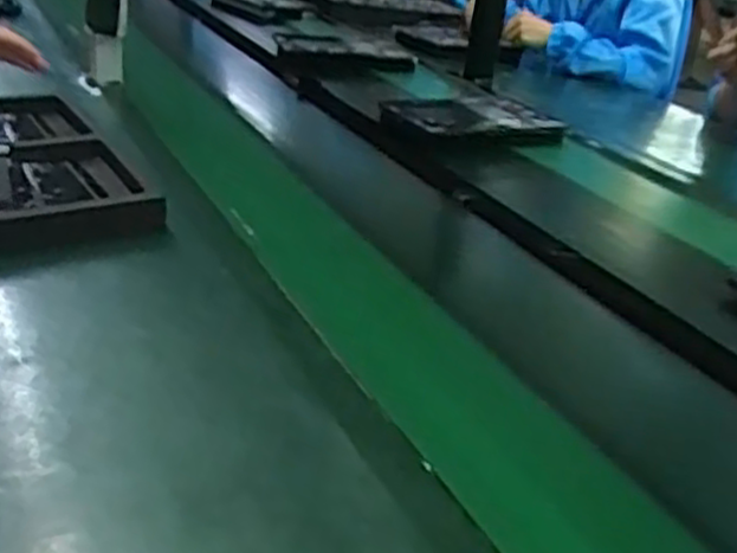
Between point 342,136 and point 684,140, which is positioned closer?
point 342,136

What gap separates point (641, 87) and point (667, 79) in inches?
2.04

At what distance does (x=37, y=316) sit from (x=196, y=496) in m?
0.279

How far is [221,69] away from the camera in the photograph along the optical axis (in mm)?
1713

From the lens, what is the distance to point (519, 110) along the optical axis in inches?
55.83

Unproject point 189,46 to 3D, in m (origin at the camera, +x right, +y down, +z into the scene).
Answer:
(-0.396, -0.507, 1.933)

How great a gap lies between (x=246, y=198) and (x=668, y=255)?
51.9cm

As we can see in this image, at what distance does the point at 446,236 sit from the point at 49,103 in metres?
0.533

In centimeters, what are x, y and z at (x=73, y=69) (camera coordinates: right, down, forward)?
(-44.2, -31.1, 130.2)

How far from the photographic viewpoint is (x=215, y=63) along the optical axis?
68.35 inches

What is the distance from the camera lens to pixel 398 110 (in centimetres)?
133.8

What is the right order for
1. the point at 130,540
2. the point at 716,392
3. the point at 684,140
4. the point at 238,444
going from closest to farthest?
the point at 130,540 < the point at 238,444 < the point at 716,392 < the point at 684,140

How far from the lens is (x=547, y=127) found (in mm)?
1356

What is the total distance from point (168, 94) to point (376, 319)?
66.2 cm

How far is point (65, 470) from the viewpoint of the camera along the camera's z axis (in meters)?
0.551

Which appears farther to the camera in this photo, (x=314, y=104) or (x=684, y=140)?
(x=684, y=140)

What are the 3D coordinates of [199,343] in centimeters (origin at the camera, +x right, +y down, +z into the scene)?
(-13.8, 5.5, 70.8)

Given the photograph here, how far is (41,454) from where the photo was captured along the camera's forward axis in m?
0.564

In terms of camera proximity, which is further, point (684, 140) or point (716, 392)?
point (684, 140)

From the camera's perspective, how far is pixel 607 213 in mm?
1079

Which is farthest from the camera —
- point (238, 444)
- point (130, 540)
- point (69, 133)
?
point (69, 133)

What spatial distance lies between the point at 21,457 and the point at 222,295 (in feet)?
0.896

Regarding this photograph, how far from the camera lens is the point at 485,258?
3.429 ft
